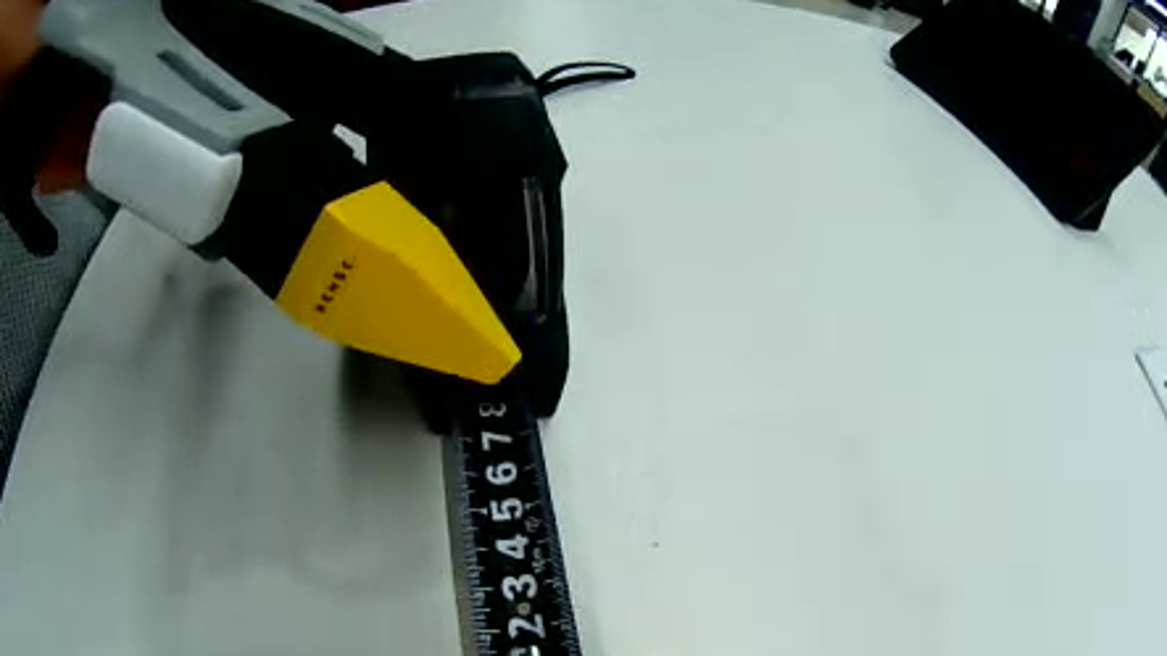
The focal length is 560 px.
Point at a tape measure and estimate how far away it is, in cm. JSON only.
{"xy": [509, 559], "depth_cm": 12.2}
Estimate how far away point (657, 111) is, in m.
0.258
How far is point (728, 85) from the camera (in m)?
0.281
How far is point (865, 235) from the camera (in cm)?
20.7
